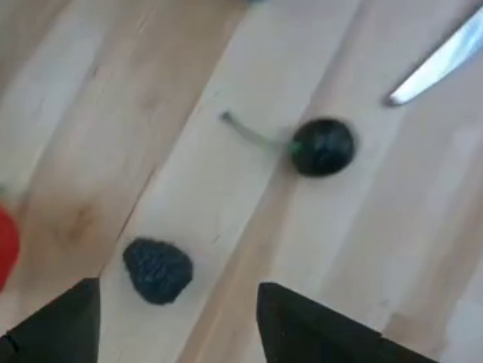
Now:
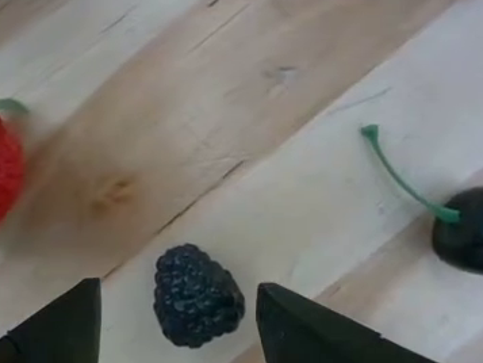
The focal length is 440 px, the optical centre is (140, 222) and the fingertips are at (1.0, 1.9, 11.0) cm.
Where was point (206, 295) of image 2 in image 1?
[162, 263]
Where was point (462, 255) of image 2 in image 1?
[314, 168]
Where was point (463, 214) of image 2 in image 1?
[303, 144]
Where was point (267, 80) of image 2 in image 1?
[147, 110]
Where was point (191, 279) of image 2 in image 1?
[148, 258]
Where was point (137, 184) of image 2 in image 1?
[92, 209]
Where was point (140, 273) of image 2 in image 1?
[119, 267]
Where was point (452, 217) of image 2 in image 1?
[298, 148]
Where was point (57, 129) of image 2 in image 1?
[25, 194]
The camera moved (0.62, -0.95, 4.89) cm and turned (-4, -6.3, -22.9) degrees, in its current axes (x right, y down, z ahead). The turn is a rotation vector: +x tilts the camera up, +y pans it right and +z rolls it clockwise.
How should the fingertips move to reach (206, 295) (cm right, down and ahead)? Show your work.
Match in image 1: (162, 263)
Lens distortion: small
With the camera's turn undone = (162, 263) rotated by (4, 6.3, 22.9) degrees = (198, 248)
Disparity in y = 248 - 295 = -47 px
Pixels from centre = 248 - 222 = 26 px
Depth = (focal length × move down - pixels from centre × move ahead) / disparity = (440 × (-0.95) - 26 × 4.89) / (-47) = (-418 - 127.14) / (-47) = -545.14 / (-47) = 11.6 cm
Right of the camera = (x - centre x) × depth / focal length = (206 - 140) × 11.6 / 440 = 1.7 cm
Down from the camera = (y - centre y) × depth / focal length = (295 - 222) × 11.6 / 440 = 1.9 cm
Offset = (right, down, depth) - fingertips = (1.7, 1.9, 11.6) - (1.0, 1.9, 11.0) = (0.7, 0.0, 0.6) cm
Would the fingertips close on that exact spot? maybe
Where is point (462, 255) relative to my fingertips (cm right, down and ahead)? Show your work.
Match in image 1: (314, 168)
Lens distortion: small
With the camera's turn undone = (314, 168) rotated by (4, 6.3, 22.9) degrees = (387, 220)
Disparity in x = 387 - 462 = -75 px
Pixels from centre = 387 - 140 = 247 px
Depth = (focal length × move right - pixels from centre × move ahead) / disparity = (440 × 0.62 - 247 × 4.89) / (-75) = (272.8 - 1207.83) / (-75) = -935.03 / (-75) = 12.5 cm
Right of the camera ≈ 9.3 cm
Down from the camera ≈ 1.0 cm
Offset = (right, down, depth) - fingertips = (9.3, 1.0, 12.5) - (1.0, 1.9, 11.0) = (8.3, -0.9, 1.5) cm
Would the fingertips close on that exact spot? no
